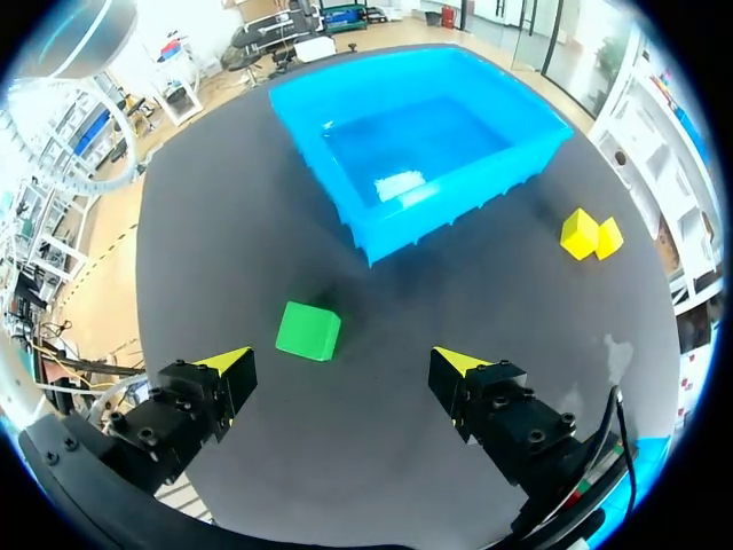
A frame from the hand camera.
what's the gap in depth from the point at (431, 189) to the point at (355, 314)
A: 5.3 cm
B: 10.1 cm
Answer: A: 5.3 cm
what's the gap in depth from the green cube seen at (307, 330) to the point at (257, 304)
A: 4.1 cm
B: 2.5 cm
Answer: A: 4.1 cm
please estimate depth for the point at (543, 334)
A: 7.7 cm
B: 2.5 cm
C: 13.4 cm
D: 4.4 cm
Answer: C: 13.4 cm
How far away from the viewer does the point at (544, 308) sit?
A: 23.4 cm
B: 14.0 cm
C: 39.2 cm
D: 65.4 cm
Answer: B: 14.0 cm
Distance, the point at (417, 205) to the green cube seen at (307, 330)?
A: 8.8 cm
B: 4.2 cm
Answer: A: 8.8 cm
